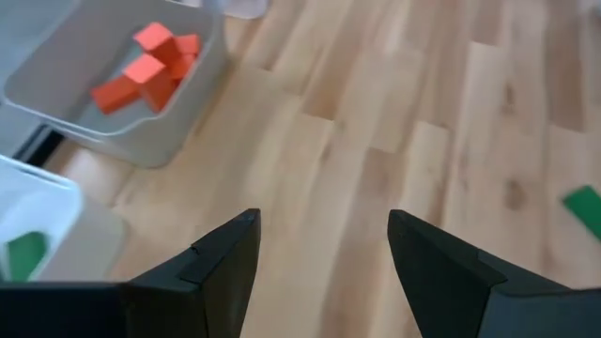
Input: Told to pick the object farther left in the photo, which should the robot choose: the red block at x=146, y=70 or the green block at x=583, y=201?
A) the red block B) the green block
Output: A
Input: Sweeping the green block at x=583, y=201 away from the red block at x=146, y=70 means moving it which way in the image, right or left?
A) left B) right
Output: B
